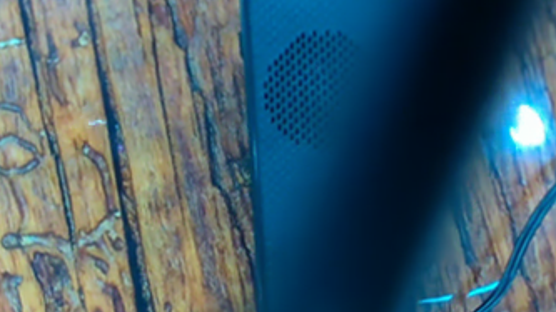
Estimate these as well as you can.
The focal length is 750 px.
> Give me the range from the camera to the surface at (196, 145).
0.341 m
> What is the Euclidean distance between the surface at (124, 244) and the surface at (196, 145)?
0.054 m
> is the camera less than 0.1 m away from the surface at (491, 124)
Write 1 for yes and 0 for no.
0
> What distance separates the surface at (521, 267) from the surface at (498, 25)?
0.108 m
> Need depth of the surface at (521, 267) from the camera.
0.326 m
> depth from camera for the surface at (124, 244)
0.341 m
